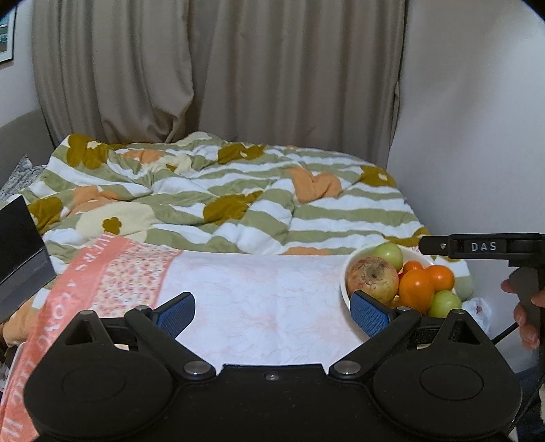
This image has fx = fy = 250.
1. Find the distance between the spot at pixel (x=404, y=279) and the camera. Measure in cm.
30.0 cm.
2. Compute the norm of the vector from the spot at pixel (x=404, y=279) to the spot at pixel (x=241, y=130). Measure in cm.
130.7 cm.
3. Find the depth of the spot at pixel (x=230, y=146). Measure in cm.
118.7 cm.
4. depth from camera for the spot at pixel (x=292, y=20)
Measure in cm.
92.2 cm.
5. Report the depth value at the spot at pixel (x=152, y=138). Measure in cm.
122.6 cm.
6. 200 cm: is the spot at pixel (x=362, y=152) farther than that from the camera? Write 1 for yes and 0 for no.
0
